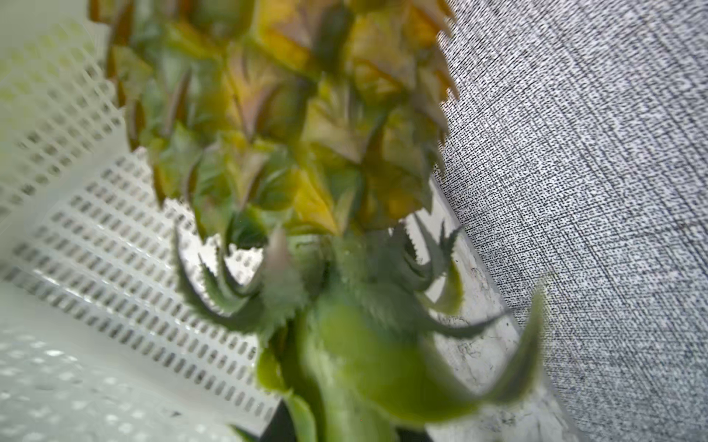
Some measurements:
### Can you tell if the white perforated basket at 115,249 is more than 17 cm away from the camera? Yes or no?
yes

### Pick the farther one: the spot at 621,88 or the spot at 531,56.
spot at 531,56

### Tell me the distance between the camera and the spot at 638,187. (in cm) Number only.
24.1

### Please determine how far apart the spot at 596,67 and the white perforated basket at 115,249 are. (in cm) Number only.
48.3

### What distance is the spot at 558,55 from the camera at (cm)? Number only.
26.2

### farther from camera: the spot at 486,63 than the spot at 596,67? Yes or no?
yes

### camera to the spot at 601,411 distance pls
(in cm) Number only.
32.0

